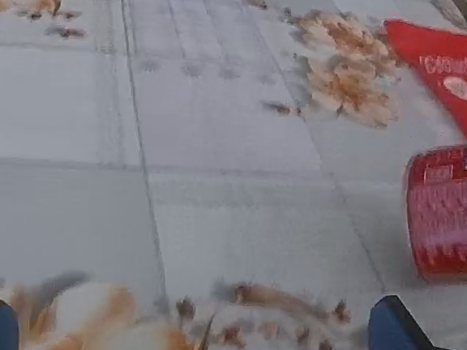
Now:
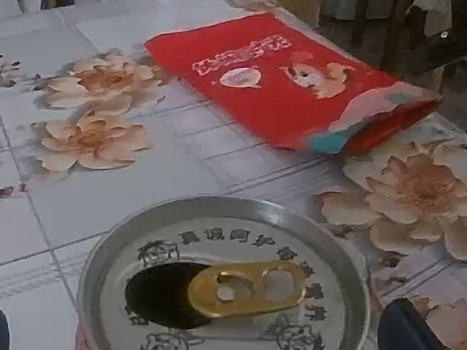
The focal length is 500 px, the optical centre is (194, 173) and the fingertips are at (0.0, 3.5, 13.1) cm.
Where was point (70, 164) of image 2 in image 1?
[336, 106]
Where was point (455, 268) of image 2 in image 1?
out of view
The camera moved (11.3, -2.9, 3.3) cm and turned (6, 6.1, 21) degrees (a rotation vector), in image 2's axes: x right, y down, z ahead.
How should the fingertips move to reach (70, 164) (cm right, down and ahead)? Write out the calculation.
Same point in image 1: (336, 106)
Lens distortion: small
With the camera's turn undone = (336, 106) rotated by (-6, -6.1, -21) degrees = (257, 123)
Parallax in x = 257 - 70 = 187 px
Pixels from centre = 257 - 194 = 63 px
Depth = (focal length · move right - pixels from centre · move ahead) / parallax = (500 · 11.3 - 63 · 3.3) / 187 = (5650 - 207.9) / 187 = 5442.1 / 187 = 29.1 cm
Right of the camera ≈ -7.4 cm
Down from the camera ≈ -0.6 cm
From the fingertips = (right, down, depth) - fingertips = (-7.4, -0.6, 29.1) - (0.0, 3.5, 13.1) = (-7.4, -4.1, 16.0) cm
Between the fingers? no
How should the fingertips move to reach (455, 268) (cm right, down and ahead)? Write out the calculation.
Same point in image 1: out of view, so can't triangulate
Estimated depth ≈ 21.9 cm
Right of the camera ≈ 12.9 cm
Down from the camera ≈ 4.7 cm
From the fingertips = (right, down, depth) - fingertips = (12.9, 4.7, 21.9) - (0.0, 3.5, 13.1) = (12.9, 1.2, 8.8) cm
Between the fingers? no
